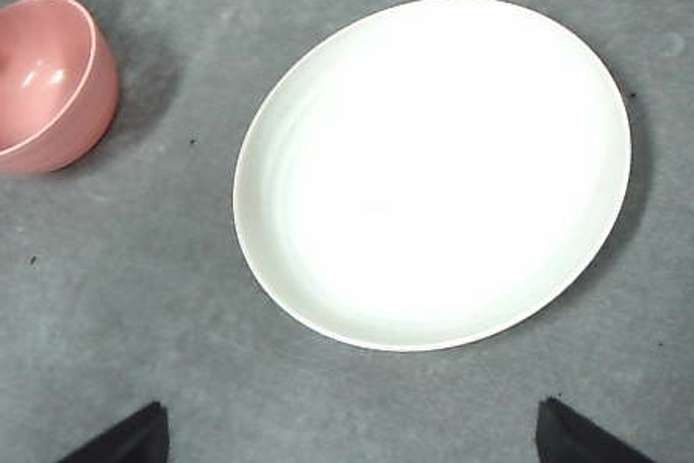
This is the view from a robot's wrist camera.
**Question:** If the bowl at pixel (27, 116) is the target, which direction of camera turn would worsen the aim, right or left? Return JSON.
**Answer:** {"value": "right"}

**Question:** Splitting the image down the middle, would the left piece hold less or more of the bowl at pixel (27, 116) than the right piece? Return JSON.
**Answer:** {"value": "more"}

